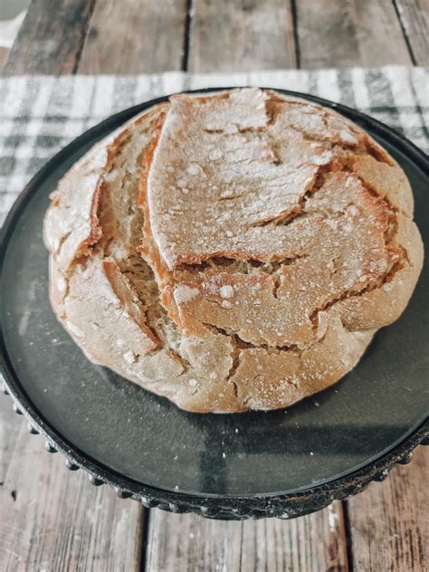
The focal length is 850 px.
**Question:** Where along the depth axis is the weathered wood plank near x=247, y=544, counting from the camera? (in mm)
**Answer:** 573 mm

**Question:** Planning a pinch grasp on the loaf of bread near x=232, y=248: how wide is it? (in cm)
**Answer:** 23.0 cm

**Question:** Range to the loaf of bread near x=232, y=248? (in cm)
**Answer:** 51.8 cm

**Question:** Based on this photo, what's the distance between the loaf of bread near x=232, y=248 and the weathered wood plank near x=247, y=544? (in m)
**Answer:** 0.206 m

